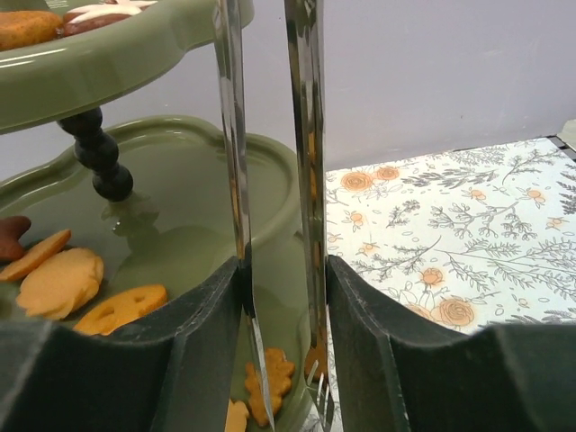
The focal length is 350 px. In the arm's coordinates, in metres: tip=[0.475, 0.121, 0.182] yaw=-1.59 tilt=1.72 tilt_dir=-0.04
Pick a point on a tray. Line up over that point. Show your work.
Tray: at (75, 74)
Going straight down, the gripper lands at: (323, 411)
Error right in the image ≈ -0.044 m
Error up in the image ≈ 0.000 m
Image right, in the arm's axes = (cos(yaw), sin(yaw)) = (cos(-1.59), sin(-1.59)) = (-0.019, -1.000)
Image up, in the arm's axes = (-sin(yaw), cos(yaw)) = (1.000, -0.019)
Move = error right · image right + error up · image up = -0.044 · (-0.019, -1.000) + 0.000 · (1.000, -0.019) = (0.001, 0.044) m
Goal = tip + move = (0.475, 0.121) + (0.001, 0.044) = (0.476, 0.165) m
Distance to move = √(0.001² + 0.044²) = 0.044 m
Lined up to begin with (within 0.02 m)? 0.044 ≥ 0.02, so no
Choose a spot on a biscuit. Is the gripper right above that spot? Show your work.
Biscuit: at (281, 369)
Going straight down, the gripper lands at: (323, 411)
Error right in the image ≈ -0.030 m
Error up in the image ≈ 0.027 m
Image right, in the arm's axes = (cos(yaw), sin(yaw)) = (cos(-1.59), sin(-1.59)) = (-0.019, -1.000)
Image up, in the arm's axes = (-sin(yaw), cos(yaw)) = (1.000, -0.019)
Move = error right · image right + error up · image up = -0.030 · (-0.019, -1.000) + 0.027 · (1.000, -0.019) = (0.028, 0.029) m
Goal = tip + move = (0.475, 0.121) + (0.028, 0.029) = (0.503, 0.150) m
Distance to move = √(0.028² + 0.029²) = 0.040 m
Lined up (within 0.02 m)? 0.040 ≥ 0.02, so no
